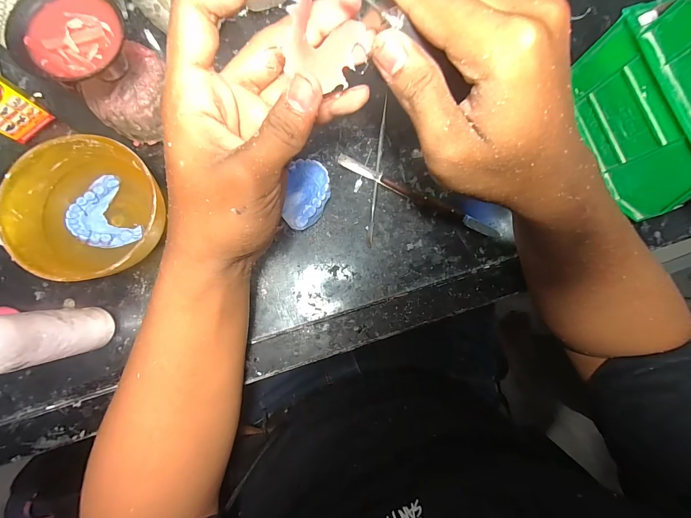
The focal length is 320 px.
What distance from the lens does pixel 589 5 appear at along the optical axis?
35.2 centimetres

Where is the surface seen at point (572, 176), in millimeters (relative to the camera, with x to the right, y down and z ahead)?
(125, -45, 174)

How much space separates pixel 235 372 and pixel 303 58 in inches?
8.51

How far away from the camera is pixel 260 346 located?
30.0cm

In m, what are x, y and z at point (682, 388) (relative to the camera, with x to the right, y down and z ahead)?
(0.251, 0.096, 0.236)

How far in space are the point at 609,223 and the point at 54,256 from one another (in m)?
0.398

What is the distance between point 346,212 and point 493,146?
0.588ft

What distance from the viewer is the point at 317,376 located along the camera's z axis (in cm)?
42.8

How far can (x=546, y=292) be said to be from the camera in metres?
0.258

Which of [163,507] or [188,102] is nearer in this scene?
[188,102]

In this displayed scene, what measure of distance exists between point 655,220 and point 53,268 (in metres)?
0.549

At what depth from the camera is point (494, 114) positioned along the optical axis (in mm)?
141

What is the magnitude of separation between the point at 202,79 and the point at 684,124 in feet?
1.128

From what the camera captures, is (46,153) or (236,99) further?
(46,153)

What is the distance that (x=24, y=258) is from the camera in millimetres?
235

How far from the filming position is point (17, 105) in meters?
0.274

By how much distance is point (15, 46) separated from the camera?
0.674 ft

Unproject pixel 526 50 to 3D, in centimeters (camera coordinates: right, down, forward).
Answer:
(7.2, -8.3, 12.7)

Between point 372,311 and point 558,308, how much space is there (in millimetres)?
157

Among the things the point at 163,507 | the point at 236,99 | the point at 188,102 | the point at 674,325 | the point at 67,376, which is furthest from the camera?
the point at 67,376

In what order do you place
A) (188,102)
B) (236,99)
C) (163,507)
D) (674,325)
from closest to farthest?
1. (188,102)
2. (236,99)
3. (163,507)
4. (674,325)

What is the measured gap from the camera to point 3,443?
0.274m

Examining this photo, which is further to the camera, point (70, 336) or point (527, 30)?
point (70, 336)
